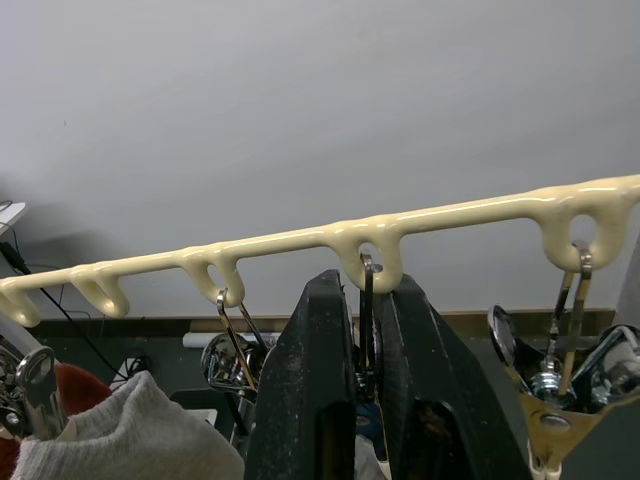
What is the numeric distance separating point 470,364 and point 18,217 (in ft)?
3.65

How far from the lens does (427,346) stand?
0.07m

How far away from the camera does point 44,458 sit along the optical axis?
13.9 centimetres

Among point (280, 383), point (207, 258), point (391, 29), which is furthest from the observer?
point (391, 29)

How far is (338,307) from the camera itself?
0.250 feet

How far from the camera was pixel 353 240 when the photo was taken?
0.09 meters

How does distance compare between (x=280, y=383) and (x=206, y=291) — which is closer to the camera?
(x=280, y=383)

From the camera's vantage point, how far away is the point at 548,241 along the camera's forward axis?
0.283ft

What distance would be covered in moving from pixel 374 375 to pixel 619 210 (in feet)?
0.20

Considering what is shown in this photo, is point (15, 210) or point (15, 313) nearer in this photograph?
point (15, 313)

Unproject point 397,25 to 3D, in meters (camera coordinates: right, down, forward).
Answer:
(0.134, -0.373, 0.679)

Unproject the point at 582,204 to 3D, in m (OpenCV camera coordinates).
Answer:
(0.054, -0.007, 0.080)

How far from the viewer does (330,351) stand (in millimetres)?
67

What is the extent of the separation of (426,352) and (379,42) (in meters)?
0.74

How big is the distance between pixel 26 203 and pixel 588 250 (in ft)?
3.75

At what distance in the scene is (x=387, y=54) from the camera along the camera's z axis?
2.321 ft

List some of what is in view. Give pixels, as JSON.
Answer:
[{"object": "pale yellow wavy wire hanger", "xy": [331, 235]}]

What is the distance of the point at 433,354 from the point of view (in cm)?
6.7
